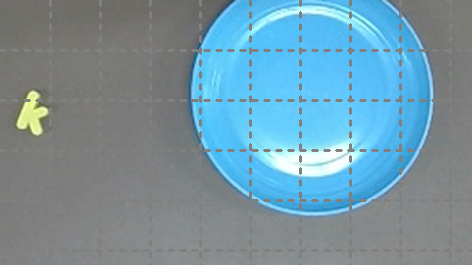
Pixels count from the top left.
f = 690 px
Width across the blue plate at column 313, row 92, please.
~19.8 centimeters
